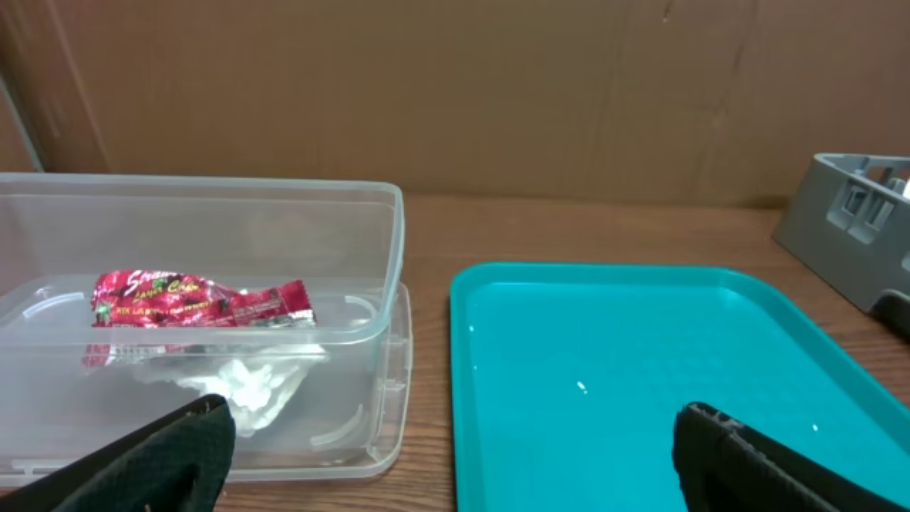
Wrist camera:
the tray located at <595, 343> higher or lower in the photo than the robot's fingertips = Higher.
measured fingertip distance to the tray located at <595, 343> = 11 in.
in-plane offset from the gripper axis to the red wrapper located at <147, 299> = 7 in left, 3 in down.
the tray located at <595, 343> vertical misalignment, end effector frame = 6 in down.
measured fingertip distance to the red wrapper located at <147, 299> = 10 in.
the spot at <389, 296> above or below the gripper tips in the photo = Above.
